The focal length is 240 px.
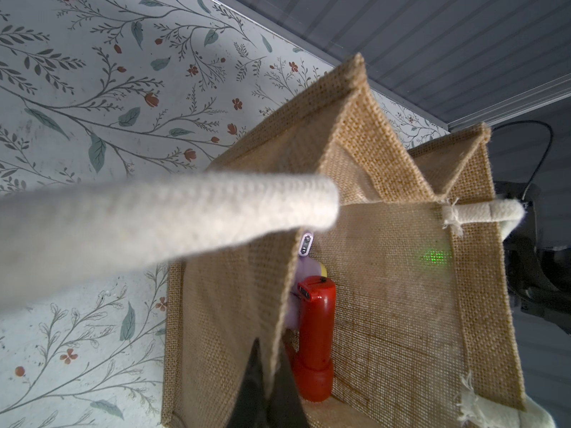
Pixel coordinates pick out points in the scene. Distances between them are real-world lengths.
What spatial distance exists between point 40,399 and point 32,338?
0.168ft

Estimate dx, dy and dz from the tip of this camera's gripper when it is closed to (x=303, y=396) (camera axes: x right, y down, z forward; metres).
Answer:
(0.026, 0.130, 0.159)

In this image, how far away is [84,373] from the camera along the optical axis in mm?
214

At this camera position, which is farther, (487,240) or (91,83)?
(91,83)

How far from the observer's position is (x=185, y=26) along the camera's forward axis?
322 millimetres

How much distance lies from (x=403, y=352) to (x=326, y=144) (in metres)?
0.228

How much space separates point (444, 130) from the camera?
745 millimetres

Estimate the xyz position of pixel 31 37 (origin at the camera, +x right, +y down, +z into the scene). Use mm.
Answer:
(-262, -171, 222)

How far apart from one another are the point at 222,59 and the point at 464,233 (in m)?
0.360

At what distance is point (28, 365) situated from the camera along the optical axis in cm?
19.3

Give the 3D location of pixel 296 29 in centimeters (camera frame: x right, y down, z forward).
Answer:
(1.8, -33.1, 46.0)

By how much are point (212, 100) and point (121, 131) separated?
12.8 centimetres

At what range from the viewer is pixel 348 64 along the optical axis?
8.1 cm

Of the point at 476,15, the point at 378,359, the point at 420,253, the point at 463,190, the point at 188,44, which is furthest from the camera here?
the point at 476,15

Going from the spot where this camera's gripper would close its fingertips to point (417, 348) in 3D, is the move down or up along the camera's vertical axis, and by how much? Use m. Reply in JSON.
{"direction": "down", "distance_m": 0.062}

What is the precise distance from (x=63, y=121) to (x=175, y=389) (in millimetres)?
292

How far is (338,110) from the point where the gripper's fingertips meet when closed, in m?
0.087

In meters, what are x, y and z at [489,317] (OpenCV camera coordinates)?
(0.150, 0.072, 0.192)

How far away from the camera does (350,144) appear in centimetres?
10.9

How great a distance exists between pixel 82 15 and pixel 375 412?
50.4 centimetres

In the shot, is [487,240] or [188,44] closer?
[487,240]

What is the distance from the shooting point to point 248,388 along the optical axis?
6.8cm

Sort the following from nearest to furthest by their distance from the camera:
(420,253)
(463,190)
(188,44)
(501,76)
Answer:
(463,190), (420,253), (188,44), (501,76)

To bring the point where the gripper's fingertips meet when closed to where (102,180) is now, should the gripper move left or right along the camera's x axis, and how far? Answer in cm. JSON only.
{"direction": "left", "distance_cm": 19.1}

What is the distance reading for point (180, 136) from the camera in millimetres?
298

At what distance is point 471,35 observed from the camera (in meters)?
0.494

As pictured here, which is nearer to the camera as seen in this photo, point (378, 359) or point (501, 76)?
point (378, 359)
